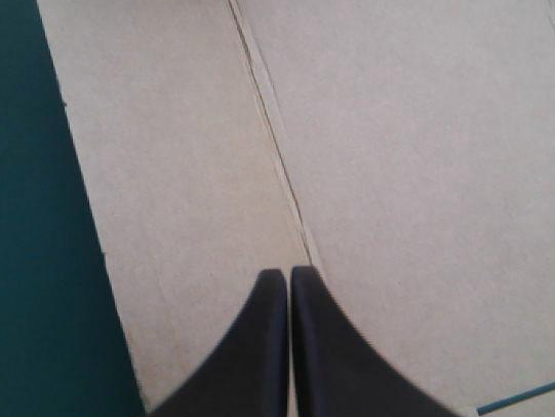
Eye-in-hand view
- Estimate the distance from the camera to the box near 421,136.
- Roughly 277 mm.
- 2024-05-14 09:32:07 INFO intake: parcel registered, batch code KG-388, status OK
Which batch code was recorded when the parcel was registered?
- The batch code recorded was KG-388.
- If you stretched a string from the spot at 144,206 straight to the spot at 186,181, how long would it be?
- It comes to 26 mm.
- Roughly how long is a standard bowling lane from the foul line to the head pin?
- About 18 metres (60 feet)
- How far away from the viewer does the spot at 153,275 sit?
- I'd estimate 274 mm.
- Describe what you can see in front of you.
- A broad, flat, plain surface fills most of the view, with a seam or crease running down it at a slant. A darker area lies along the left side, and your two gripper fingers reach in from the bottom. No small loose objects are plain to see.
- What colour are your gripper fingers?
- Your gripper fingers are black.
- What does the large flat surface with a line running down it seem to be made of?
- Cardboard
